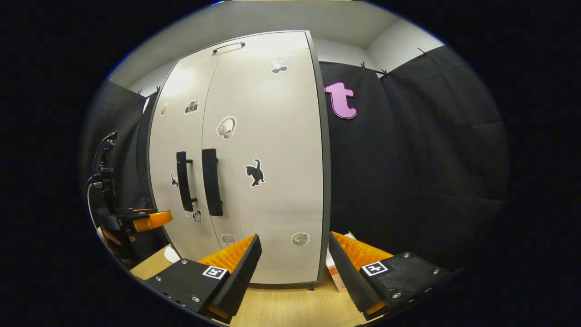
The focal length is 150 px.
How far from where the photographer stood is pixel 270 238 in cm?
29.9

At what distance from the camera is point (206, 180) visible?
0.792ft

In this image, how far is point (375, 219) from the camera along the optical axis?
86.7 centimetres

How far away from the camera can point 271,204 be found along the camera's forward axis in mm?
292

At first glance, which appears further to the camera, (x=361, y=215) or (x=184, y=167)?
(x=361, y=215)

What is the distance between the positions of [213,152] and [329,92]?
37.40 inches

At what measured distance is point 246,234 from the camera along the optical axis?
0.296 metres

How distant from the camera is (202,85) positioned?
0.894ft

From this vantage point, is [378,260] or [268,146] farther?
[268,146]

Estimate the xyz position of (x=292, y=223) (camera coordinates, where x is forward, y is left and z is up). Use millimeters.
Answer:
(297, -2, -141)

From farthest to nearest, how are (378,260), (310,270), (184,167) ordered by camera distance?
1. (310,270)
2. (184,167)
3. (378,260)

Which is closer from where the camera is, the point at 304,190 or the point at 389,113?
the point at 304,190

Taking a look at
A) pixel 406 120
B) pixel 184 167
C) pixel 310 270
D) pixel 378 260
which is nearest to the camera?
pixel 378 260

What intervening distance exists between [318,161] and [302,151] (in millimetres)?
41

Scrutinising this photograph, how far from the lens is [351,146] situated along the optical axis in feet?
2.874

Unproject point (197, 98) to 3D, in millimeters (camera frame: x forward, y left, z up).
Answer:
(275, 239, 198)

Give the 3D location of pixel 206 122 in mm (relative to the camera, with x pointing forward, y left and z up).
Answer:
(272, 191, 112)

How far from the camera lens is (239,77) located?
268 mm

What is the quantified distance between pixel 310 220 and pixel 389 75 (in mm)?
1366

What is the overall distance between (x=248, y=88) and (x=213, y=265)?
0.347m

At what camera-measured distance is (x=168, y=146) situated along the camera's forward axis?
0.944 feet

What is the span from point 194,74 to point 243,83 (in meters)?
0.203

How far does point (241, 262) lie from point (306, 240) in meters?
0.250
